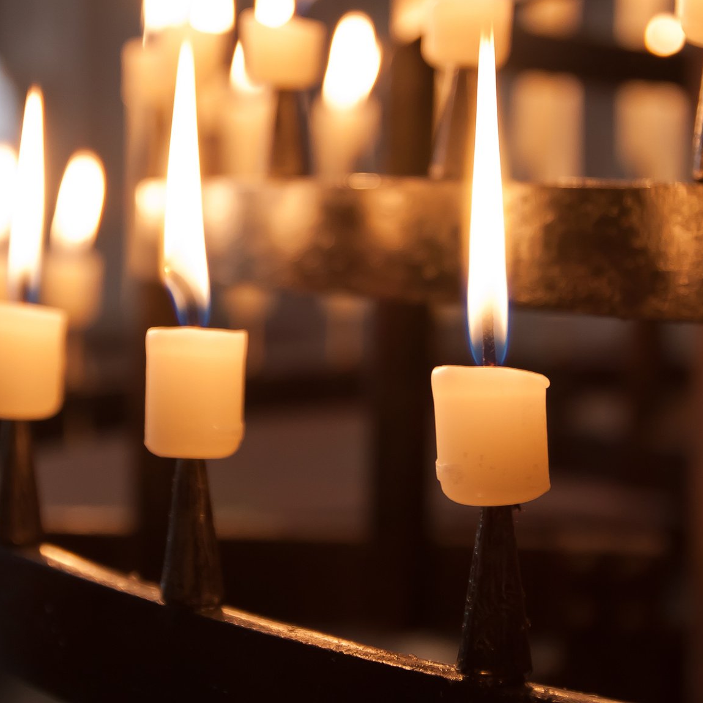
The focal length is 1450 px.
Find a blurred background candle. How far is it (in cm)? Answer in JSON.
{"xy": [19, 318], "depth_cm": 22.9}
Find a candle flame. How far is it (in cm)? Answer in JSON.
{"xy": [486, 227], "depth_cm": 18.5}
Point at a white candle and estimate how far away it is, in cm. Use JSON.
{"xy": [489, 391], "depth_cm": 17.6}
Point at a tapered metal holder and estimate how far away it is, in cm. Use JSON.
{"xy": [495, 606], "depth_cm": 18.3}
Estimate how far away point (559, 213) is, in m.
0.208
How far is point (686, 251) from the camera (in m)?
0.197
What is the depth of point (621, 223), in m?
0.202
